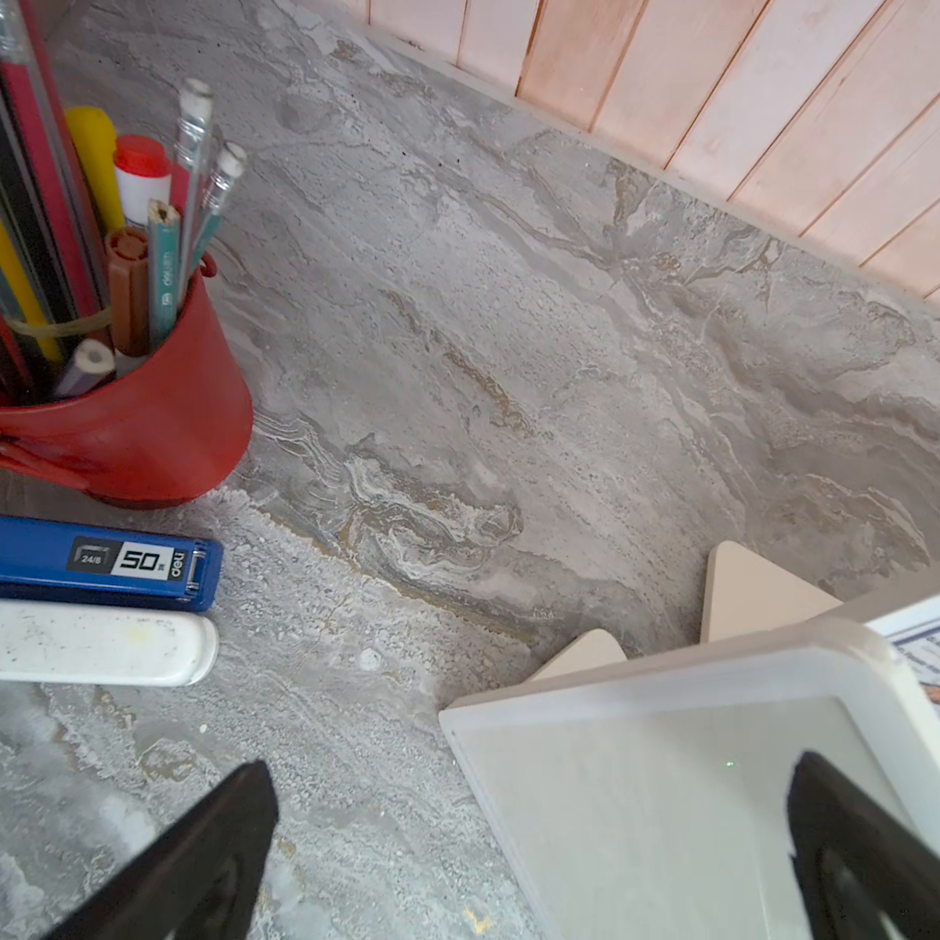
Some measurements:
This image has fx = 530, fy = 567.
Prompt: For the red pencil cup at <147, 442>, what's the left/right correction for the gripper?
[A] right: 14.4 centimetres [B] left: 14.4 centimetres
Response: B

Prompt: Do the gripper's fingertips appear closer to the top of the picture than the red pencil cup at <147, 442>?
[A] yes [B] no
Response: B

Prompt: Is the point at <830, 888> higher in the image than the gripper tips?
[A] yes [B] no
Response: B

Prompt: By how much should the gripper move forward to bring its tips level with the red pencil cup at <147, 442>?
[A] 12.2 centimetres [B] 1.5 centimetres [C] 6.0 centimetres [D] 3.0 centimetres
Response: A

